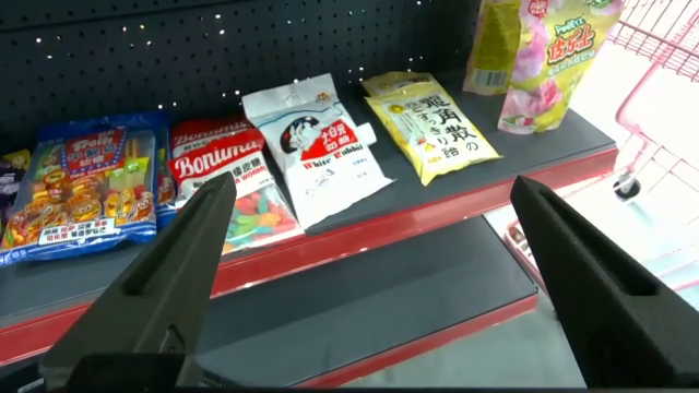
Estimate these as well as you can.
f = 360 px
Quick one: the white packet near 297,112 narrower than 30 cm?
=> Yes
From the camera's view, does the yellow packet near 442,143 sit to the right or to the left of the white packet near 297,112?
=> Right
